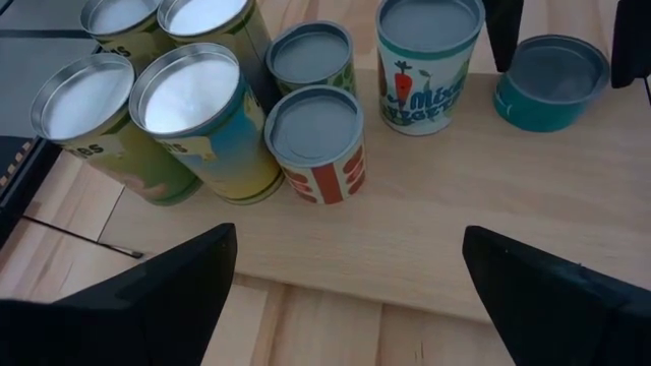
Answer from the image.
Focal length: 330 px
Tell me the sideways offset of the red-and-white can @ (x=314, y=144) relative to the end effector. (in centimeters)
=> 1.9 centimeters to the left
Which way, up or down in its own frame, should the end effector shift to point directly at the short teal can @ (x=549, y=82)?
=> up
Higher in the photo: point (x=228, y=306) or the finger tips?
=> the finger tips
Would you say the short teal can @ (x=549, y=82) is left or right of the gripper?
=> right
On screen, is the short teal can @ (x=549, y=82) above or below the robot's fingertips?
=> above
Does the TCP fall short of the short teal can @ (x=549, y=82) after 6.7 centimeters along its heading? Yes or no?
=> yes
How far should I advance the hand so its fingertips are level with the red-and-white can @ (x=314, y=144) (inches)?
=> 4.3 inches
